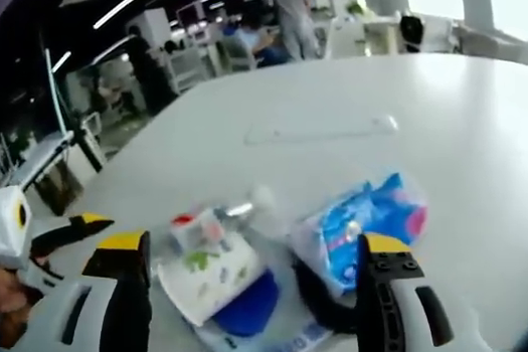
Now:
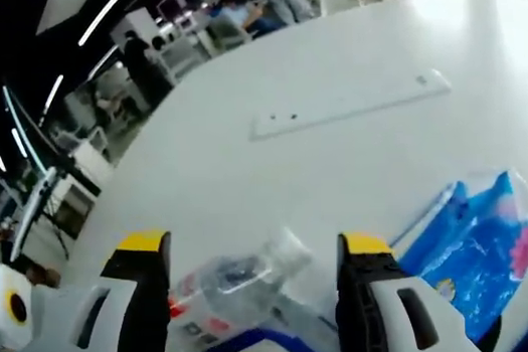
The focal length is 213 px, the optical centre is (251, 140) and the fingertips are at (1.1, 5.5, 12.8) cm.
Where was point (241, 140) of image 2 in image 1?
[235, 143]
